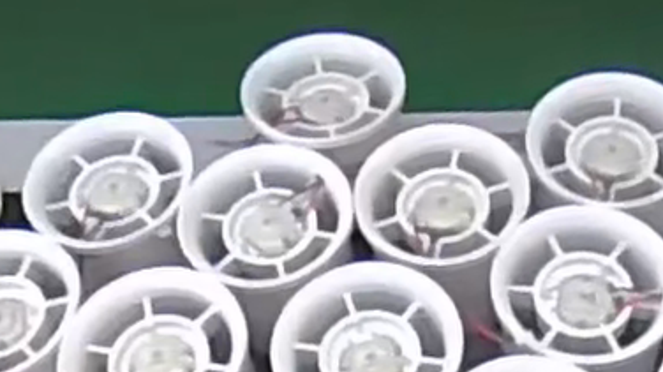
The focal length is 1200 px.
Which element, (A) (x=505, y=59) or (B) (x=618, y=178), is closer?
(B) (x=618, y=178)

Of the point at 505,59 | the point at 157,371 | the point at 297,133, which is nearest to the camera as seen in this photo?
the point at 157,371

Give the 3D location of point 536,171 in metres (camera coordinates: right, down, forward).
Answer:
(0.067, -0.005, 0.388)

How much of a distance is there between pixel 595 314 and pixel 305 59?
142 millimetres

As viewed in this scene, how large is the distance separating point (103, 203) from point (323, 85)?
88 mm

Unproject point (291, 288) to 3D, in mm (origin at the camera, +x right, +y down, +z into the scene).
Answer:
(-12, 32, 377)

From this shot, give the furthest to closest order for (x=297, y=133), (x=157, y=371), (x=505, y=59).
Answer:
1. (x=505, y=59)
2. (x=297, y=133)
3. (x=157, y=371)

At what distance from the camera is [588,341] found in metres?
0.357

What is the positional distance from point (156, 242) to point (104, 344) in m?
0.038

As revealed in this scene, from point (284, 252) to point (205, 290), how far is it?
29 mm

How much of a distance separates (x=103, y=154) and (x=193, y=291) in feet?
0.240

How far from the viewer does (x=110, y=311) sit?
1.254 ft

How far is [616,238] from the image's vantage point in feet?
1.221

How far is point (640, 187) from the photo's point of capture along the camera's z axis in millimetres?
387

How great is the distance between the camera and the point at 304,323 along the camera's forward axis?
0.370m

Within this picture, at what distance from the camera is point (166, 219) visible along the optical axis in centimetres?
40.1

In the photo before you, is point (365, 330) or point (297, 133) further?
point (297, 133)

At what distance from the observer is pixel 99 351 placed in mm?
378

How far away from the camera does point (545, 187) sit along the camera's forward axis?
1.259 ft

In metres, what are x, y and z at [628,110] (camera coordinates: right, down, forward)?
(0.102, -0.026, 0.405)

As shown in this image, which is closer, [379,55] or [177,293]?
[177,293]

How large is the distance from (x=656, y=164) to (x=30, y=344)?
211 mm

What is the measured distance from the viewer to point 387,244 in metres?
0.385
